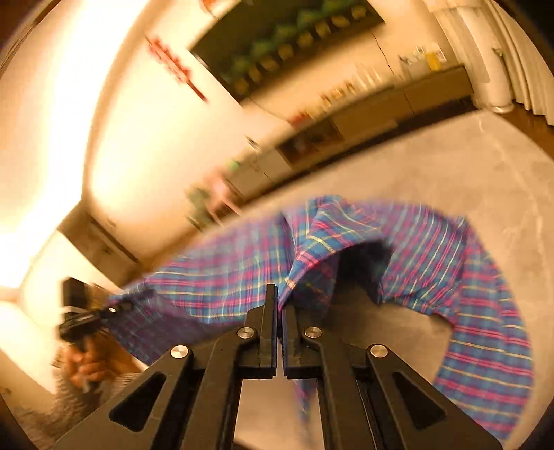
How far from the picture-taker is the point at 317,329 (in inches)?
3.08

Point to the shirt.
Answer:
[432,249]

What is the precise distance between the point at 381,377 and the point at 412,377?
0.43 inches

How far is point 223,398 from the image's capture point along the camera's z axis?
4.4cm

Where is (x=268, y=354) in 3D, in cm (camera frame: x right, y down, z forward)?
(-0.3, 4.6, 6.9)

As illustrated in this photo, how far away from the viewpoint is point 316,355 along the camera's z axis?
0.068m

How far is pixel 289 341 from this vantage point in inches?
2.94

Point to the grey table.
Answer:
[467, 166]

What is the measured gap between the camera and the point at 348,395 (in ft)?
0.143

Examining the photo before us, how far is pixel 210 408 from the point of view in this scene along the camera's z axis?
0.040 meters

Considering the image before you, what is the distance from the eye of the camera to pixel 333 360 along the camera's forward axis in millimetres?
59

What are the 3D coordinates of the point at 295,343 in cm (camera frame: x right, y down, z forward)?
(0.7, 4.3, 7.4)

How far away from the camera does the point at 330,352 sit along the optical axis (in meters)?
0.063

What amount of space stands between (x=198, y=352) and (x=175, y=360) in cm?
1.1

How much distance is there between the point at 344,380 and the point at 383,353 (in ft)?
0.064
